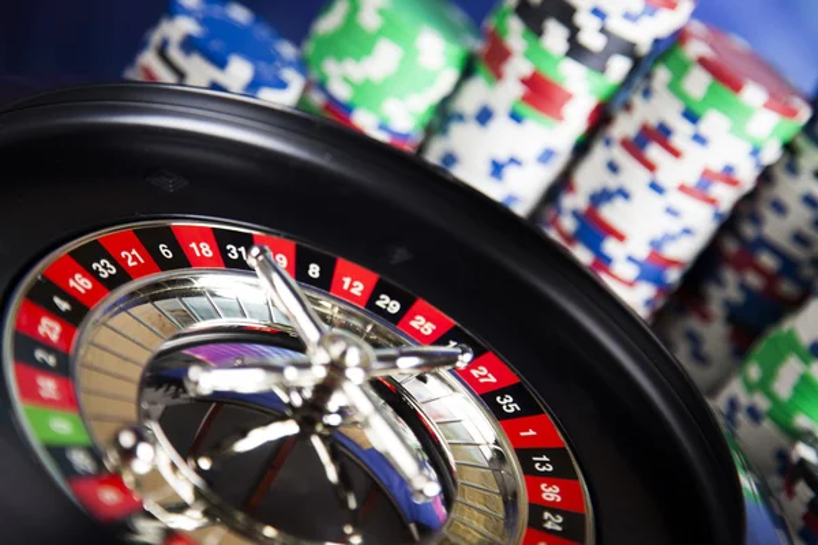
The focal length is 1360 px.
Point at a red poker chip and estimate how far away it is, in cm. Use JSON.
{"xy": [742, 68], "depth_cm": 34.8}
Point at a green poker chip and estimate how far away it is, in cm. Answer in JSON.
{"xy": [723, 102], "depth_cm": 34.0}
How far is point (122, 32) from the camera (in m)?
0.387
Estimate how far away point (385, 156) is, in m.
0.224
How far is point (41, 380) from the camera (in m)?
0.211
